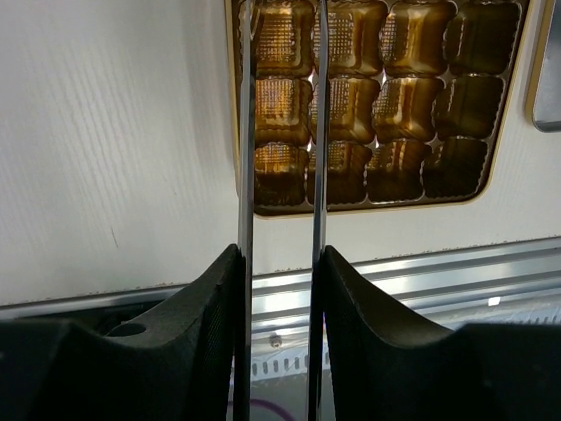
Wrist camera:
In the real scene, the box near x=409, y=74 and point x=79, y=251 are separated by 28.2 cm, point to point.
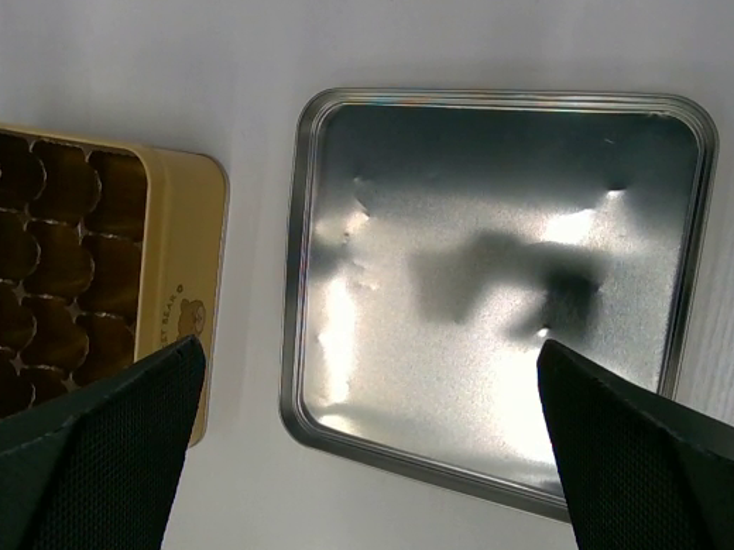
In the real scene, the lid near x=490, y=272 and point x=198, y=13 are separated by 21.7 cm, point to point.
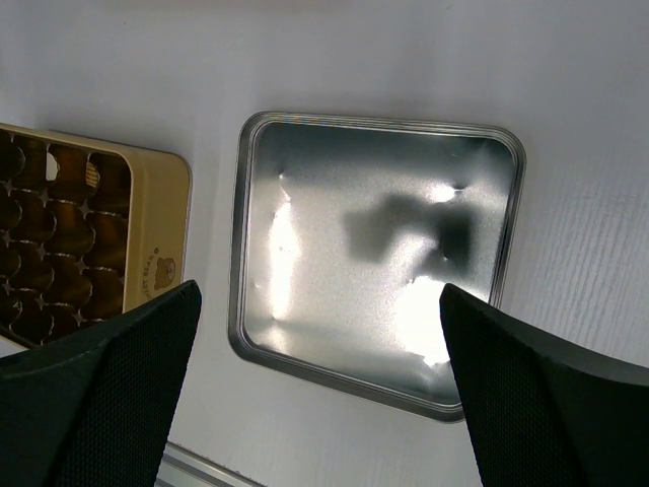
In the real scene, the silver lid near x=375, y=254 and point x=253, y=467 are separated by 21.4 cm, point to point.
